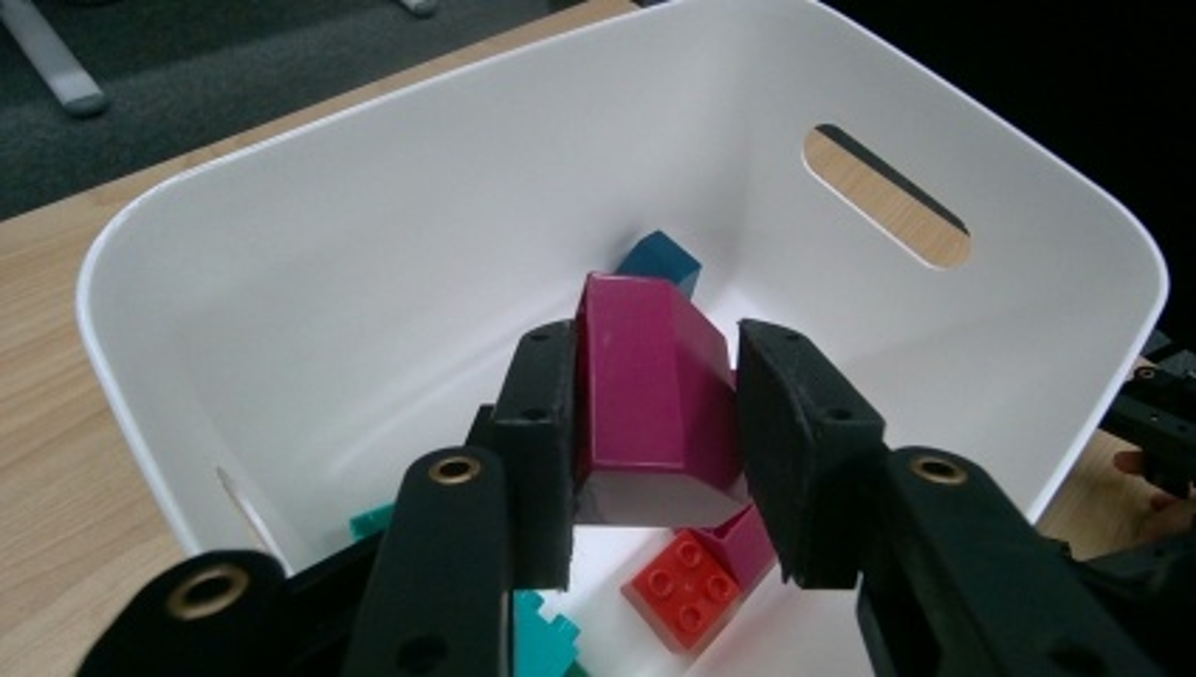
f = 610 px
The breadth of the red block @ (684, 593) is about 3.4 cm.
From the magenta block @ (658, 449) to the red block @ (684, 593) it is 16.6 cm.
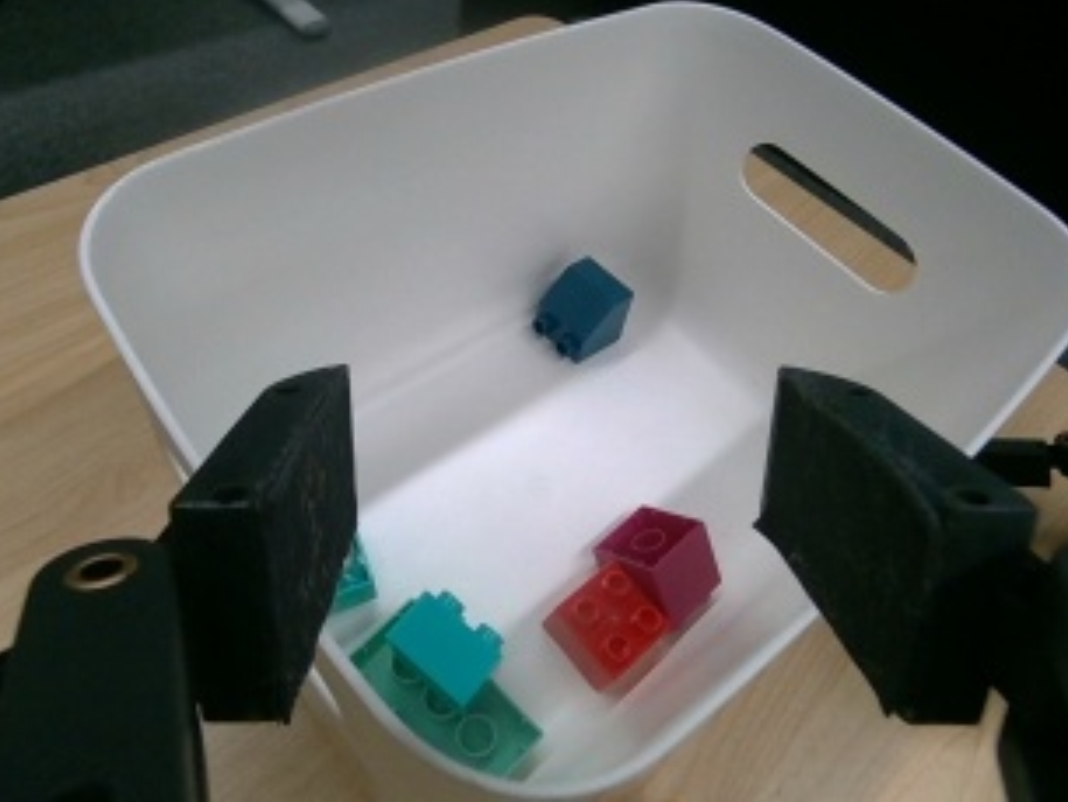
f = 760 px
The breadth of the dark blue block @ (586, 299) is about 4.0 cm.
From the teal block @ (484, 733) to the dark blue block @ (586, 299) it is 19.1 cm.
